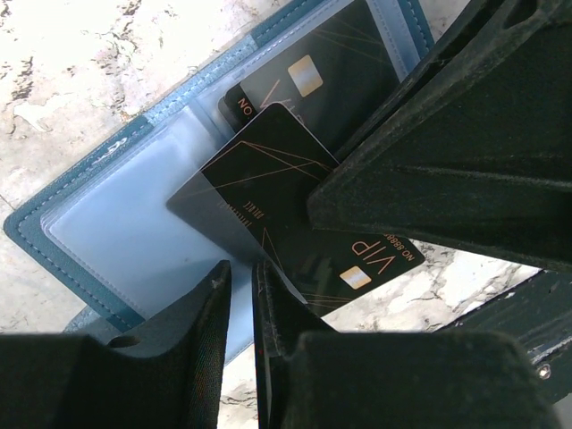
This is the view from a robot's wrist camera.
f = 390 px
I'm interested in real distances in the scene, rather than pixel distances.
<question>Now find how far the spot at pixel column 46, row 133 is from the spot at pixel column 490, row 199. Spell it out.</question>
<answer>Thirteen centimetres.</answer>
<question>If I'm looking through this camera, how far away is the spot at pixel column 46, row 133? Spell it out.</question>
<answer>Twelve centimetres.</answer>
<question>What is the depth value of the spot at pixel column 59, row 21? Spell it out.</question>
<answer>Eleven centimetres.</answer>
<question>Between the spot at pixel column 490, row 199 and the spot at pixel column 359, row 101, how much farther out is the latter? Spell it out.</question>
<answer>Three centimetres.</answer>
<question>Estimate, in the real 3D scene, the distance from the spot at pixel column 304, row 36 to the spot at pixel column 417, row 315. Spell it out.</question>
<answer>Fifteen centimetres.</answer>
<question>What's the distance from my viewpoint to the spot at pixel column 304, row 36? Spell it out.</question>
<answer>Twelve centimetres.</answer>
<question>Which is more close to camera, the spot at pixel column 417, row 315 or the spot at pixel column 58, row 276?</question>
<answer>The spot at pixel column 58, row 276.</answer>
<question>How far are the spot at pixel column 59, row 21 and the spot at pixel column 359, row 101 from each other? Spell it out.</question>
<answer>Ten centimetres.</answer>
